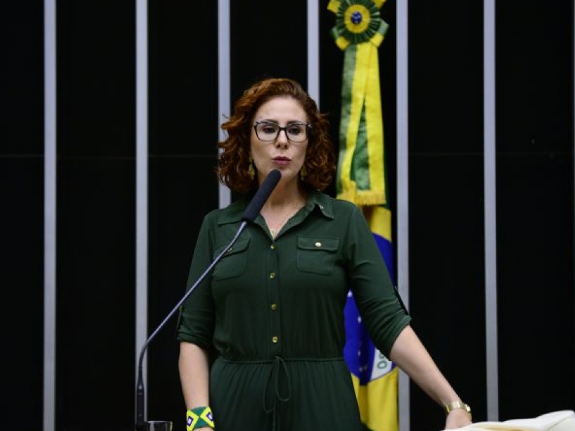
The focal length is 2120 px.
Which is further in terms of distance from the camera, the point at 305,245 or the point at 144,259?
the point at 144,259

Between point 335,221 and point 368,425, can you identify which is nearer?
point 335,221

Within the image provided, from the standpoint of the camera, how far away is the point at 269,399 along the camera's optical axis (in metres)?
4.95

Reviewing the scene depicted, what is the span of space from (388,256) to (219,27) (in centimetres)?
134

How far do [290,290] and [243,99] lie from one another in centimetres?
55

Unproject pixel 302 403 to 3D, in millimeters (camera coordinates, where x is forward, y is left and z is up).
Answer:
(4966, -35, -442)

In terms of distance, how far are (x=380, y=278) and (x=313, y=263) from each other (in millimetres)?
163

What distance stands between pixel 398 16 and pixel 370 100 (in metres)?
0.64

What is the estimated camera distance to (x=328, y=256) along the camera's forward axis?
5.04 m

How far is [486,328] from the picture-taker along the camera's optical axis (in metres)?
9.40

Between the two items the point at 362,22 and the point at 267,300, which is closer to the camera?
the point at 267,300

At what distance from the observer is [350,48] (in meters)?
9.07

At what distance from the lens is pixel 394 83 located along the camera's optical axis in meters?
9.62

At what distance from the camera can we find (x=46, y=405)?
30.4ft

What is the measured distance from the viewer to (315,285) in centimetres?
498

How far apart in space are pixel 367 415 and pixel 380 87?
5.27ft

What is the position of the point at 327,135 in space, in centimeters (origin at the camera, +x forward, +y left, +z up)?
(536, -10, 20)

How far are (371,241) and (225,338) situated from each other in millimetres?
437

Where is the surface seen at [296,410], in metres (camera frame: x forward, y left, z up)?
(4.98, -0.02, -0.46)

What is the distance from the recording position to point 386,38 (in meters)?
9.61

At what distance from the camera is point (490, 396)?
30.5 feet
